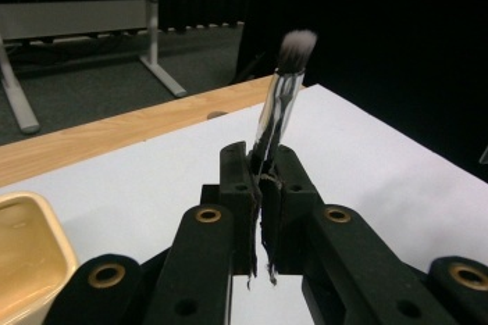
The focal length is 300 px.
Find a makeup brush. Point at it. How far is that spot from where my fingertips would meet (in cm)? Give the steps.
Where the fingertips would meet: at (252, 178), depth: about 11.4 cm
Makeup brush: at (299, 40), depth: about 6.9 cm
Ahead = object depth - fingertip depth = 6.9 - 11.4 = -4.5 cm
Right of the fingertips: about 0.7 cm
Down from the fingertips: about -3.5 cm
Distance = sqrt(ahead^2 + right^2 + down^2) = sqrt((-4.5)^2 + 0.7^2 + (-3.5)^2) = 5.7 cm
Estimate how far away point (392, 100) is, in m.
1.085
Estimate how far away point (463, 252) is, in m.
0.358
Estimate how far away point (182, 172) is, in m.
0.379
